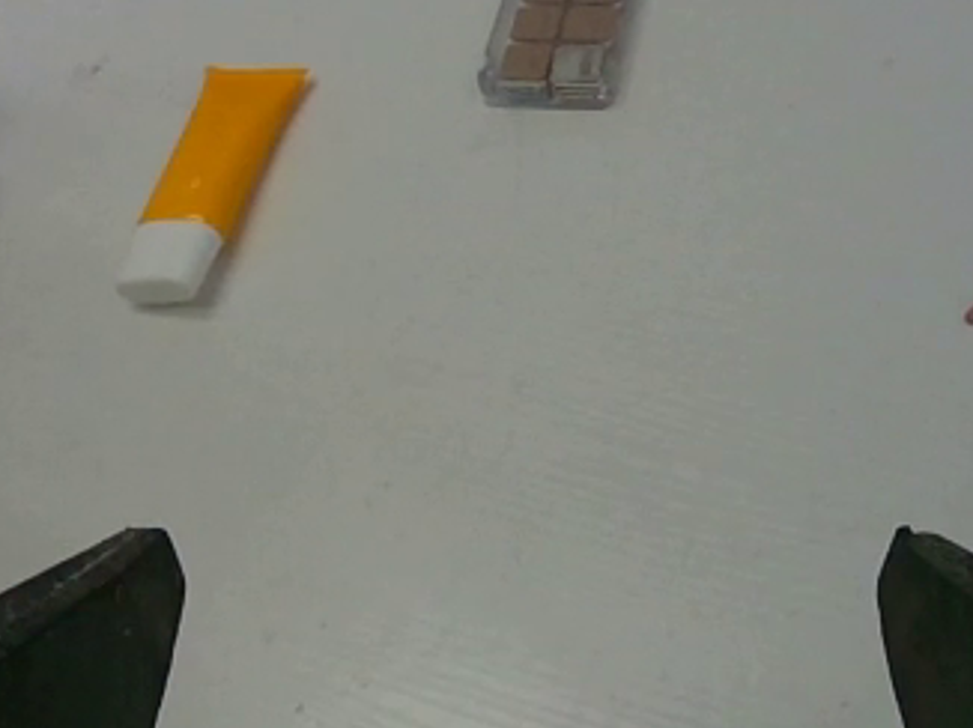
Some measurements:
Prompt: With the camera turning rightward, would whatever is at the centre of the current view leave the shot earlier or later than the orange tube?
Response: Later

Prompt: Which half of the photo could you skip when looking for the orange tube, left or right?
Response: Right

